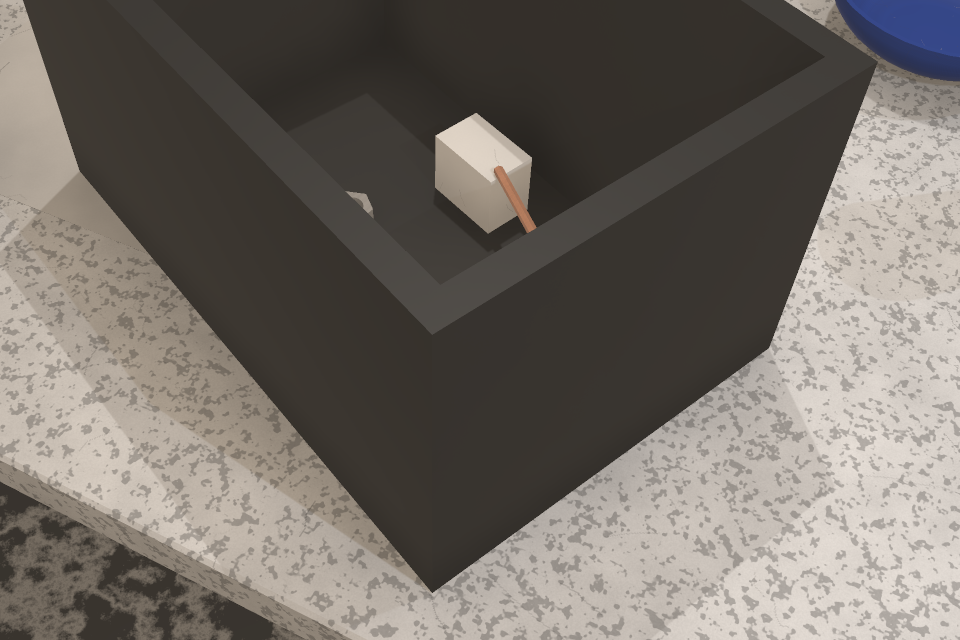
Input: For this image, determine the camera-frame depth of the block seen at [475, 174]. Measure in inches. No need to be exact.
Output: 22 inches.
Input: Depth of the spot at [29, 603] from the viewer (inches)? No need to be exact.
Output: 52 inches.
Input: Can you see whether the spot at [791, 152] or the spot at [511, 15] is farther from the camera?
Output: The spot at [511, 15].
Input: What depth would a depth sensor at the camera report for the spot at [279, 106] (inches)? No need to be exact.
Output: 25 inches.
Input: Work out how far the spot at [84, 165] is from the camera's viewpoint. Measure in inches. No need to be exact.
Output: 23 inches.
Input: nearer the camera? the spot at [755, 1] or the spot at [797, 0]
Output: The spot at [755, 1].
